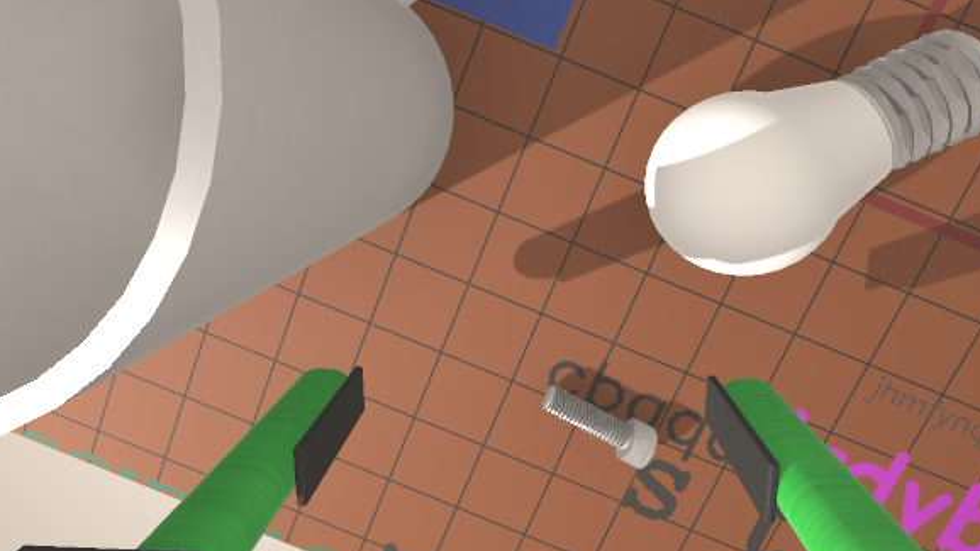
[request] In the direction the fingers point, how far is the bolt ahead of the jaws? Roughly is fine.
[reply] 1 inch
[request] With 0.6 inches more along my pointing direction, would I still be short of pixel (358,526)?
Options: No | Yes
[reply] Yes
[request] Determine how far the end effector tips are from the mug.
Options: 20 inches | 5 inches | 2 inches | 10 inches
[reply] 5 inches
